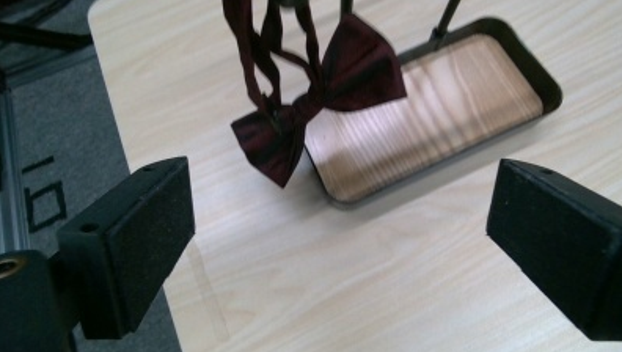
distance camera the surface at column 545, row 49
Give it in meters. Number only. 0.304
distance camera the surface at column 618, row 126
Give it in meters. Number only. 0.277
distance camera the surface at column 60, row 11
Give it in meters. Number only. 1.210
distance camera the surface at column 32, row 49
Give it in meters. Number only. 1.169
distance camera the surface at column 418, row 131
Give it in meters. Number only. 0.281
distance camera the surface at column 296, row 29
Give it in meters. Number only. 0.333
